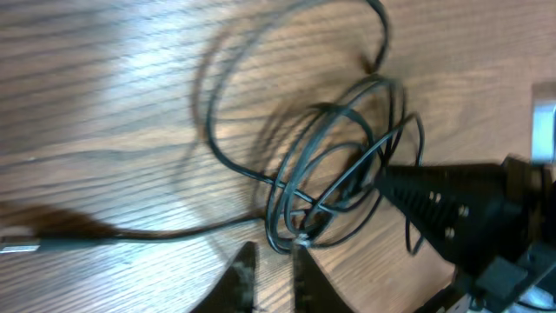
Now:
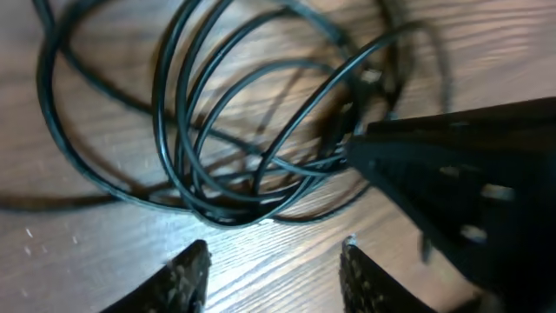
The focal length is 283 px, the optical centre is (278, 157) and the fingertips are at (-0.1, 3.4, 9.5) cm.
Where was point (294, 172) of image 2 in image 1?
[326, 211]
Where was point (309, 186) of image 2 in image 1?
[331, 221]
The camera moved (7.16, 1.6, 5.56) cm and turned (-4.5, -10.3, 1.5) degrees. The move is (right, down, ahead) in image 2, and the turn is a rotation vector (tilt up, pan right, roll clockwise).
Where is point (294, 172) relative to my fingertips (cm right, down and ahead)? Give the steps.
Same point in image 1: (326, 211)
Lens distortion: small
Without the rotation = (326, 211) rotated by (4.5, 10.3, -1.5) degrees = (381, 188)
Disparity in x = 381 - 294 = 87 px
Pixels from centre = 381 - 278 = 103 px
Depth = (focal length * move right - pixels from centre * move ahead) / disparity = (283 * 7.16 - 103 * 5.56) / 87 = (2026.28 - 572.68) / 87 = 1453.6 / 87 = 16.7 cm
Right of the camera = (x - centre x) * depth / focal length = (294 - 278) * 16.7 / 283 = 0.9 cm
Down from the camera = (y - centre y) * depth / focal length = (172 - 157) * 16.7 / 283 = 0.9 cm
Offset = (right, down, depth) - fingertips = (0.9, 0.9, 16.7) - (-0.1, 3.4, 9.5) = (1.0, -2.5, 7.2) cm
Is that point where the fingertips would close? no
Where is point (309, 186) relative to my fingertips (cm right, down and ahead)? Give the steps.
Same point in image 1: (331, 221)
Lens distortion: small
Without the rotation = (331, 221) rotated by (4.5, 10.3, -1.5) degrees = (386, 199)
Disparity in x = 386 - 309 = 77 px
Pixels from centre = 386 - 278 = 108 px
Depth = (focal length * move right - pixels from centre * move ahead) / disparity = (283 * 7.16 - 108 * 5.56) / 77 = (2026.28 - 600.48) / 77 = 1425.8 / 77 = 18.5 cm
Right of the camera = (x - centre x) * depth / focal length = (309 - 278) * 18.5 / 283 = 2.0 cm
Down from the camera = (y - centre y) * depth / focal length = (186 - 157) * 18.5 / 283 = 1.9 cm
Offset = (right, down, depth) - fingertips = (2.0, 1.9, 18.5) - (-0.1, 3.4, 9.5) = (2.1, -1.5, 9.0) cm
Is that point where the fingertips would close? no
